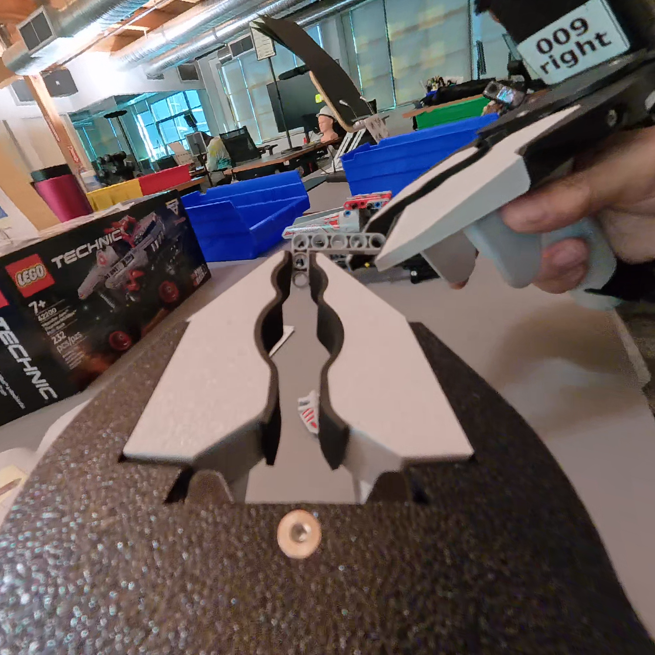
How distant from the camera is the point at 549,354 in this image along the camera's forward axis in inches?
9.66

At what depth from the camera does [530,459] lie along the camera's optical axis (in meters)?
0.070

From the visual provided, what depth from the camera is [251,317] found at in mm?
97

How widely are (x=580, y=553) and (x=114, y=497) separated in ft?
0.238

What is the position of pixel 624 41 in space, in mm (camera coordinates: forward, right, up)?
(164, 139, 136)

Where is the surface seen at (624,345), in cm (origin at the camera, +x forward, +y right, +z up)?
(24.5, 18.9, -0.9)

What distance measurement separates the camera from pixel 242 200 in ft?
2.403

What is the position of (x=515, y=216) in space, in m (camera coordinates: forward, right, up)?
(0.145, 0.075, 0.046)

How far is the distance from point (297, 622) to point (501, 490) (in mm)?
39

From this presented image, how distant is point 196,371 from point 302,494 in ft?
0.460

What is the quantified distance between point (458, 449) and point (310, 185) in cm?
112.0

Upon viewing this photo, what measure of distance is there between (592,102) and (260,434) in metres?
0.168

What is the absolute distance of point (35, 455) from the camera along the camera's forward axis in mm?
248

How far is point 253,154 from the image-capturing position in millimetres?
4174

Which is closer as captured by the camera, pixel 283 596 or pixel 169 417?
pixel 283 596

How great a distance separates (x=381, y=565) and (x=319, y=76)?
1343 millimetres

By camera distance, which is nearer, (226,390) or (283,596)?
(283,596)

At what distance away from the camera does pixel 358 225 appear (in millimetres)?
357

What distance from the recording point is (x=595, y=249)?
0.181 meters

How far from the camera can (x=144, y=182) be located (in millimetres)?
1904
